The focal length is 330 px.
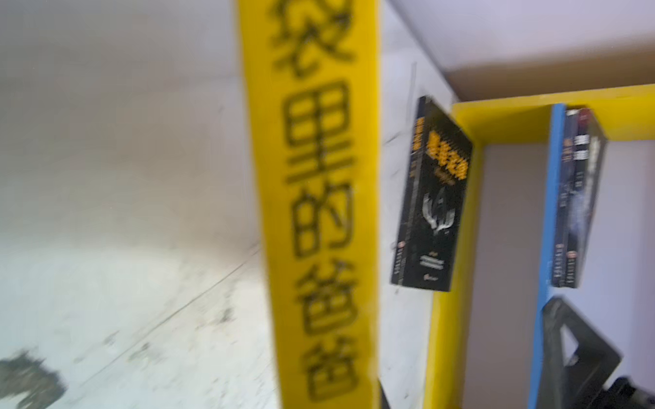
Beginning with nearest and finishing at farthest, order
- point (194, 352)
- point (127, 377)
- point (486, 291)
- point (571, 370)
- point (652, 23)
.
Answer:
1. point (127, 377)
2. point (194, 352)
3. point (571, 370)
4. point (652, 23)
5. point (486, 291)

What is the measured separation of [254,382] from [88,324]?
10.7cm

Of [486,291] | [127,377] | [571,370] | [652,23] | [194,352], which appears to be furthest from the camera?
[486,291]

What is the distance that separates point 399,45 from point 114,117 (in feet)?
0.930

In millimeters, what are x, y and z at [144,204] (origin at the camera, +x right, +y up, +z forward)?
(-82, 0, 153)

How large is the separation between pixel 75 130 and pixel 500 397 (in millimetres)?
725

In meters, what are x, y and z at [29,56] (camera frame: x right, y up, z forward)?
(-0.104, 0.048, 0.121)

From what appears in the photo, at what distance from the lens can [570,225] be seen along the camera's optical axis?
1.272 feet

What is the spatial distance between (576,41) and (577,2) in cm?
7.3

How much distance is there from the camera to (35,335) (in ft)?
0.415

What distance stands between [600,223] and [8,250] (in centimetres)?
68.6

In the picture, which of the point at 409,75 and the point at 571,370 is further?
the point at 409,75

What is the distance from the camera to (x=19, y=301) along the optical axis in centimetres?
12.2

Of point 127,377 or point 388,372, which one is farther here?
point 388,372

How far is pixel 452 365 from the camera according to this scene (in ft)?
1.824

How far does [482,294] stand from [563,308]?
0.478 m

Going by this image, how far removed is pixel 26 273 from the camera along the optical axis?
0.123m

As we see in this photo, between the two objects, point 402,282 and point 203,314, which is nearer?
point 203,314

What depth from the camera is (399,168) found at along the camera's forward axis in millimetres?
355

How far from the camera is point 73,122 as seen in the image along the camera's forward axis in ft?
0.431

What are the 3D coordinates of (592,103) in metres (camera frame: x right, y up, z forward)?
(0.330, 0.118, 0.396)

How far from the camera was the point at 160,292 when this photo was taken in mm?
162

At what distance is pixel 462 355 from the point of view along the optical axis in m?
0.606
